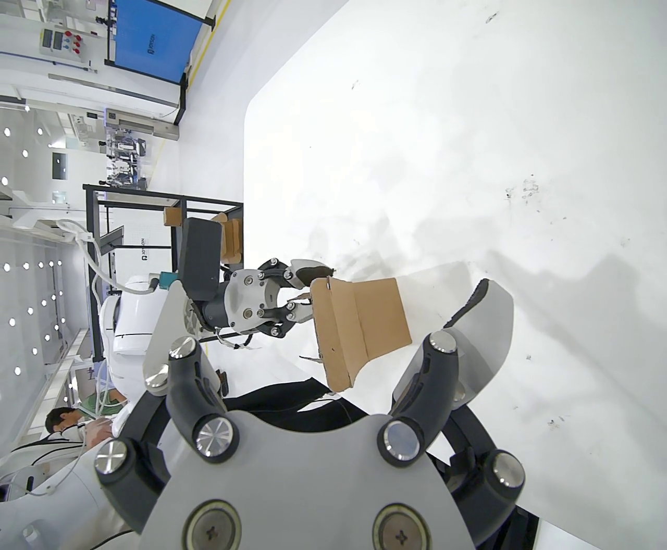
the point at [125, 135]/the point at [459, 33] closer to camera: the point at [459, 33]
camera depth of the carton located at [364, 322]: 250 millimeters
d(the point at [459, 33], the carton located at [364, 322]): 308 millimeters
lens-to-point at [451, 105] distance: 240 millimeters
